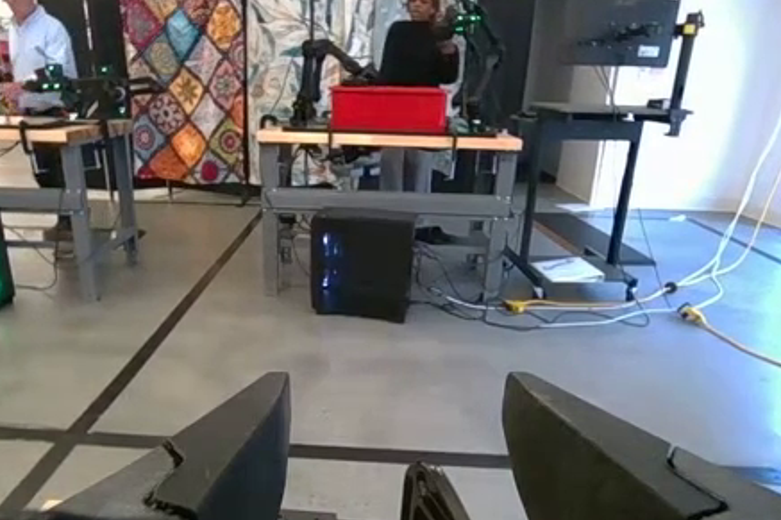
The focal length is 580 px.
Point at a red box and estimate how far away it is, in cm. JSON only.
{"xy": [372, 109], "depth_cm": 267.2}
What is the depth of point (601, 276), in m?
3.101
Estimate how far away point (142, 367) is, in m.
2.257
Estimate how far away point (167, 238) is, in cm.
403.6
